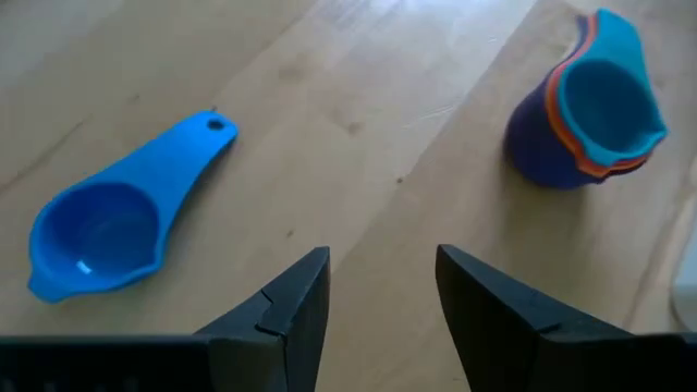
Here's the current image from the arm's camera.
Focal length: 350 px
From the end effector fingertips to the light blue cup @ (100, 232) it is 7 in.
